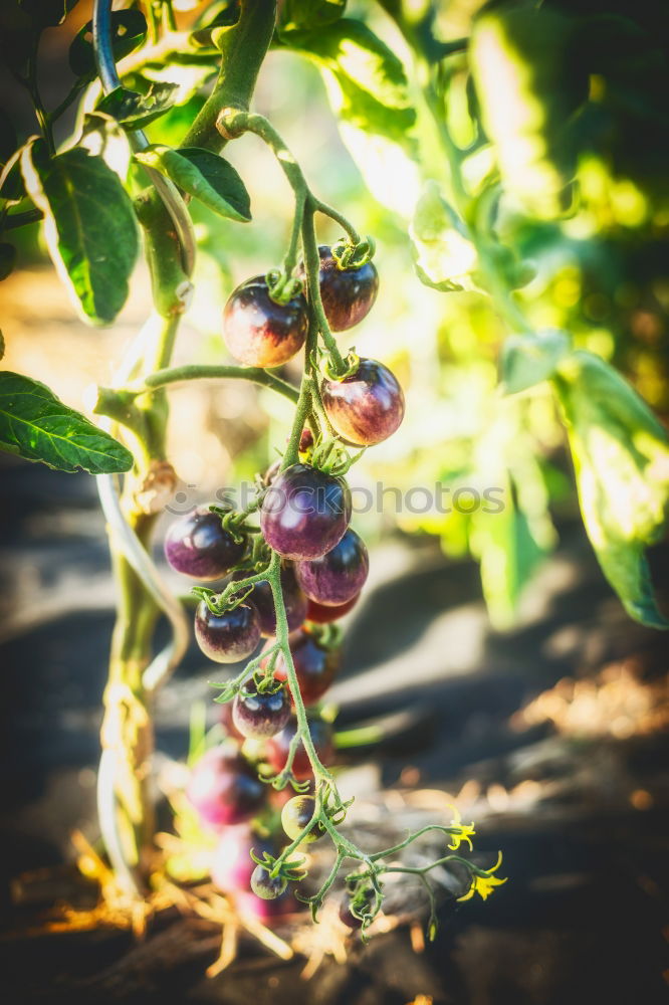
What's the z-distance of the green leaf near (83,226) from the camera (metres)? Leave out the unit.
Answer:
0.23
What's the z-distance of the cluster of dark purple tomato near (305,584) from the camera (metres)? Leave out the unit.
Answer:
0.28
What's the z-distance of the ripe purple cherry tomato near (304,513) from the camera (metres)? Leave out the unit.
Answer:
0.24
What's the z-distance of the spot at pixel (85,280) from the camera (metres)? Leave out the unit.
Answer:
0.24
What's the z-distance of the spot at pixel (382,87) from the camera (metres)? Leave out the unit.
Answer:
0.34
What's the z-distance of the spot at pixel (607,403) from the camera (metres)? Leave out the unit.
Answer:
0.40
